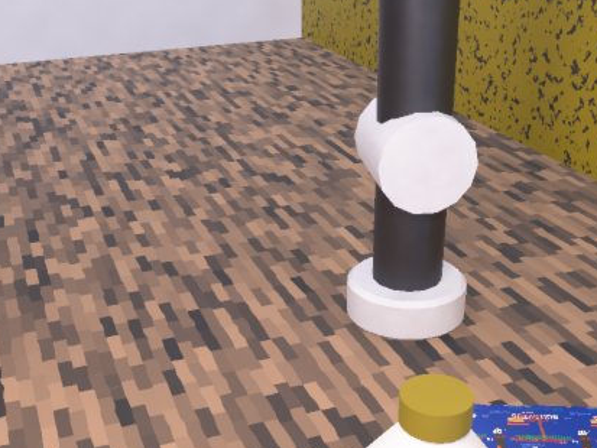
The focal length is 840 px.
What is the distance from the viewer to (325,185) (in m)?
0.97

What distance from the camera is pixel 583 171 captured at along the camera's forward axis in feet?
3.25

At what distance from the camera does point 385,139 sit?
0.59 meters

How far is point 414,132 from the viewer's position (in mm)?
587

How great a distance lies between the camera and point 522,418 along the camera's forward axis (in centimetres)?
52.1

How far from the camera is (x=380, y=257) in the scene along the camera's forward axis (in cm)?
65.2

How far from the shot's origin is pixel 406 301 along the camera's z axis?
63.6 cm

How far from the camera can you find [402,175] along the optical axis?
59.8 centimetres
